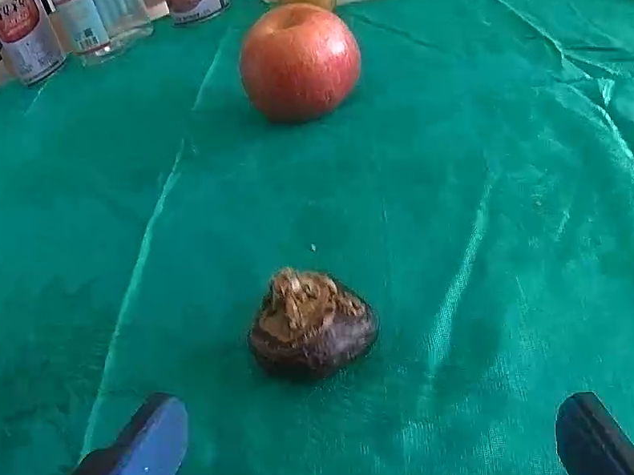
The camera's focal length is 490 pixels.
(1) If the arm drove the camera straight at either of the red apple or the dark wrinkled fruit at x=314, y=327 at the same speed, which would leave less time to stop before impact?
Solution: the dark wrinkled fruit
(2) Scanning upward from the bottom edge of the image, which of the red apple or the dark wrinkled fruit at x=314, y=327 do you hit last?
Solution: the red apple
